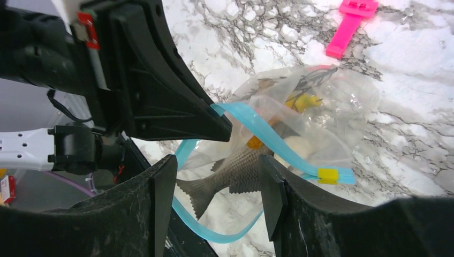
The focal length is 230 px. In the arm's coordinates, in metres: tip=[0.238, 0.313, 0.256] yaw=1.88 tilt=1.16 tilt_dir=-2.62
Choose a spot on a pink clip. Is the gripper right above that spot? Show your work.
Pink clip: pixel (364, 12)
Where the gripper would land: (289, 173)
Error right in the picture ≈ 0.132 m
Error up in the picture ≈ 0.231 m
Picture right, in the arm's axes = (cos(yaw), sin(yaw)) = (cos(1.88), sin(1.88)) = (-0.304, 0.953)
Picture up, in the arm's axes = (-sin(yaw), cos(yaw)) = (-0.953, -0.304)
Move = error right · picture right + error up · picture up = 0.132 · (-0.304, 0.953) + 0.231 · (-0.953, -0.304) = (-0.260, 0.056) m
Goal = tip + move = (0.238, 0.313) + (-0.260, 0.056) = (-0.022, 0.369) m
Length of the move = √((-0.260)² + 0.056²) = 0.266 m
Lined up (within 0.02 m)? 0.266 ≥ 0.02, so no
